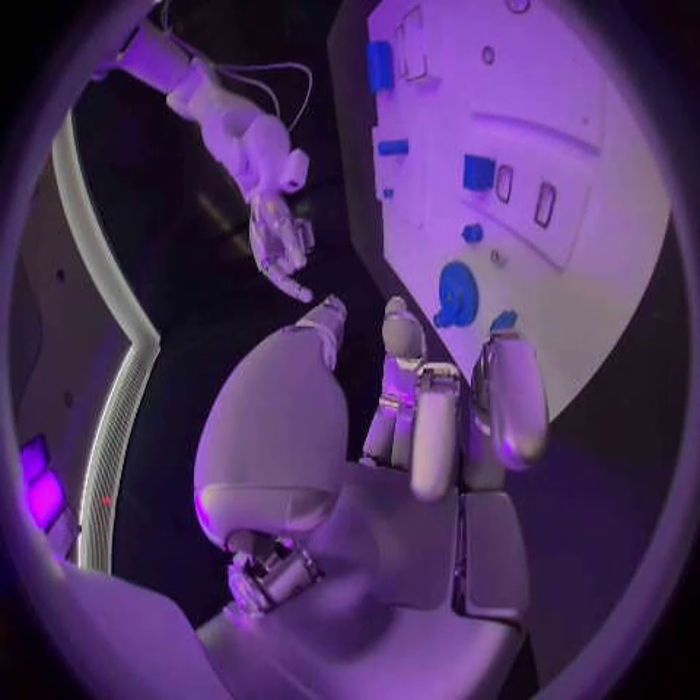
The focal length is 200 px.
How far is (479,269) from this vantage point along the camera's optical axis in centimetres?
17.2

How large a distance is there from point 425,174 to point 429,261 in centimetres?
10.0

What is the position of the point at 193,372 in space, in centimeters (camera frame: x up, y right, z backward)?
(-11.3, -102.3, -102.2)

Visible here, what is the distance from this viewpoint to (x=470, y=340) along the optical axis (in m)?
0.22

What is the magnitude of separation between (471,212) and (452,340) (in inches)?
5.71

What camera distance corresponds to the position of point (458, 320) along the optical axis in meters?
0.21

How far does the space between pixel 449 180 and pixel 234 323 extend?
4.280ft

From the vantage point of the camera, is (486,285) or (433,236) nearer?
(486,285)

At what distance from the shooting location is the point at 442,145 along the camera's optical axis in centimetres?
15.0

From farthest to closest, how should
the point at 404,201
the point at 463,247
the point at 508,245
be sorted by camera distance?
1. the point at 404,201
2. the point at 463,247
3. the point at 508,245

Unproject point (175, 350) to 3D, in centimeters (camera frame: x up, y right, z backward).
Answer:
(-0.1, -140.3, -119.4)

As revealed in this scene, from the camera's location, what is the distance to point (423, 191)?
0.21m

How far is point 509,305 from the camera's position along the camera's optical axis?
0.473 feet

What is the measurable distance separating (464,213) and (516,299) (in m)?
0.09

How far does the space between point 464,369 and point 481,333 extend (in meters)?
0.07

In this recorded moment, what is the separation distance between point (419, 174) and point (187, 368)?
4.892 feet

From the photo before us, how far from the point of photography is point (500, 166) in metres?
0.10

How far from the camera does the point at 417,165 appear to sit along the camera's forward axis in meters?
0.20

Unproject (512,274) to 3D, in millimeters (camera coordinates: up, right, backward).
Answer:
(52, 135, -131)

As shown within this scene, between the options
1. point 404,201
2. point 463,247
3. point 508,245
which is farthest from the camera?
point 404,201

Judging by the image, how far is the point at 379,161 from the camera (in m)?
0.28

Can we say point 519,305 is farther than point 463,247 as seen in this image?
No

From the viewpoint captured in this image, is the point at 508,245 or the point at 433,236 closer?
the point at 508,245
